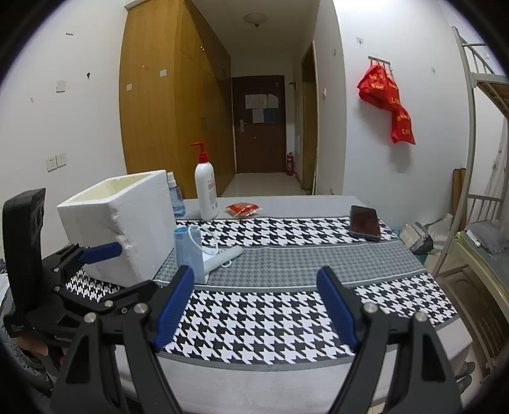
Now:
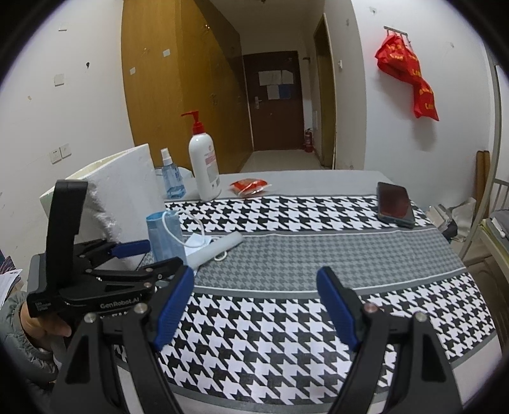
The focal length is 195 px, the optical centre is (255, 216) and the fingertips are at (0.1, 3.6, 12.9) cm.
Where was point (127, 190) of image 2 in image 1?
[147, 211]
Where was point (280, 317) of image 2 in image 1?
[278, 304]
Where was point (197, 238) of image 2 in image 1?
[207, 250]
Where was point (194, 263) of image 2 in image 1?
[207, 269]
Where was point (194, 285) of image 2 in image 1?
[206, 286]
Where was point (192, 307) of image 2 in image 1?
[209, 301]
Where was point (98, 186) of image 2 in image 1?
[119, 211]
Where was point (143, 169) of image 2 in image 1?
[160, 194]
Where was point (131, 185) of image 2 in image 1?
[150, 207]
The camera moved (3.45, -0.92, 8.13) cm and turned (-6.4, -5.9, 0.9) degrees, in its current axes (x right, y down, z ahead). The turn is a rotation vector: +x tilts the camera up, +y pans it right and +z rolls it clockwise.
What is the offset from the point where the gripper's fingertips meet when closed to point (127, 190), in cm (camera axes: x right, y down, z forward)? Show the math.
Match in image 1: (147, 211)
Lens distortion: too large to triangulate
Depth ≈ 23.4 cm
Right of the camera ≈ -18.3 cm
Down from the camera ≈ -3.8 cm
Offset = (right, down, depth) − fingertips = (-18.3, -3.8, 23.4) − (0.1, 3.6, 12.9) = (-18.4, -7.4, 10.5) cm
Between the fingers? no
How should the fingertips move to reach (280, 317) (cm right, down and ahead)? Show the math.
Match in image 1: (278, 304)
Lens distortion: noticeable, but triangulation still works here
With the camera's turn undone = (278, 304) rotated by (6.4, 5.9, -0.9) degrees = (298, 280)
Disparity in y = 280 − 317 = -37 px
Pixels from centre = 280 − 216 = 64 px
Depth = (focal length × move down − pixels from centre × move ahead) / disparity = (195 × (-0.92) − 64 × 8.13) / (-37) = (-179.4 − 520.32) / (-37) = -699.72 / (-37) = 18.9 cm
Right of the camera ≈ 2.8 cm
Down from the camera ≈ 10.9 cm
Offset = (right, down, depth) − fingertips = (2.8, 10.9, 18.9) − (0.1, 3.6, 12.9) = (2.7, 7.3, 6.0) cm
Between the fingers? no
